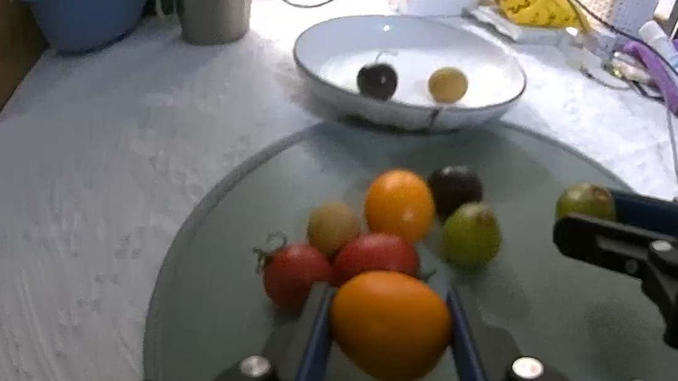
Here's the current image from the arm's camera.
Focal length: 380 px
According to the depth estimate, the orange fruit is 0.099 m from the camera.
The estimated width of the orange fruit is 0.037 m.
